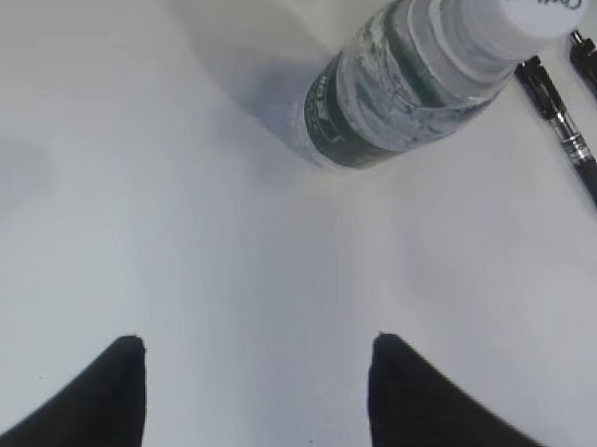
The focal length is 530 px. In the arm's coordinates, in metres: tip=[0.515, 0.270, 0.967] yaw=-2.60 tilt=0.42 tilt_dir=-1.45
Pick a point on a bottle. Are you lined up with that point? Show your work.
Bottle: at (438, 53)
Spot straight below the gripper: (195, 293)
Gap right in the picture ≈ 0.068 m
Gap up in the picture ≈ 0.092 m
Picture right, in the arm's axes = (cos(yaw), sin(yaw)) = (cos(-2.60), sin(-2.60)) = (-0.857, -0.516)
Picture up, in the arm's axes = (-sin(yaw), cos(yaw)) = (0.516, -0.857)
Move = gap right * picture right + gap up * picture up = 0.068 * (-0.857, -0.516) + 0.092 * (0.516, -0.857) = (-0.011, -0.114) m
New position = tip + move = (0.515, 0.270) + (-0.011, -0.114) = (0.504, 0.156) m
Distance to move = sqrt((-0.011)^2 + (-0.114)^2) = 0.115 m
Lined up (within 0.02 m)? 0.115 >= 0.02, so no
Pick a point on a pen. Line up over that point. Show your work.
Pen: at (533, 75)
Spot straight below the gripper: (195, 293)
Gap right in the picture ≈ 0.209 m
Gap up in the picture ≈ 0.134 m
Picture right, in the arm's axes = (cos(yaw), sin(yaw)) = (cos(-2.60), sin(-2.60)) = (-0.857, -0.516)
Picture up, in the arm's axes = (-sin(yaw), cos(yaw)) = (0.516, -0.857)
Move = gap right * picture right + gap up * picture up = 0.209 * (-0.857, -0.516) + 0.134 * (0.516, -0.857) = (-0.110, -0.223) m
New position = tip + move = (0.515, 0.270) + (-0.110, -0.223) = (0.405, 0.047) m
Distance to move = sqrt((-0.110)^2 + (-0.223)^2) = 0.249 m
Already lined up (within 0.02 m)? 0.249 >= 0.02, so no
